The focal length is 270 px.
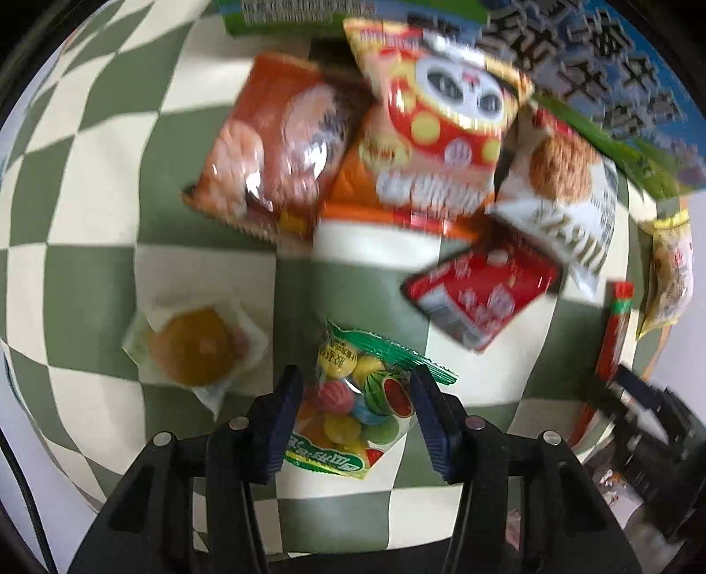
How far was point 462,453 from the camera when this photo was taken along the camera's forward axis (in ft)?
0.21

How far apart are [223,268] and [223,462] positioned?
0.427 feet

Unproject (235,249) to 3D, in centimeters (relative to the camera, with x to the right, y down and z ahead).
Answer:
(-7.5, -3.2, 15.6)

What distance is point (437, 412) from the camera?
0.269ft

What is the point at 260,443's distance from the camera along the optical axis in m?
0.07

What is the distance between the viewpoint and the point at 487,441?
61 mm

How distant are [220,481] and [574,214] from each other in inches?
7.71

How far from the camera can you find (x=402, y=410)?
12.5 centimetres

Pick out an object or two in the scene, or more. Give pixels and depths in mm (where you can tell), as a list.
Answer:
- green-and-white checked cloth [88, 283]
- orange bag [274, 141]
- white biscuit bag [561, 186]: 109 mm
- blue-green box [609, 88]
- wrapped round cake [194, 340]
- red-and-yellow cartoon bag [441, 115]

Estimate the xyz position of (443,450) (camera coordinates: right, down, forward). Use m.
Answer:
(0.026, 0.044, 0.069)

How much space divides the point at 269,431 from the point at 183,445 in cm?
2.9

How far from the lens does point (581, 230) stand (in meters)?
0.11

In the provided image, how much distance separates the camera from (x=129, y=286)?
14.7cm

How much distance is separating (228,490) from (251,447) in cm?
2.0

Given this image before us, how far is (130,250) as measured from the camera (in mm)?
144
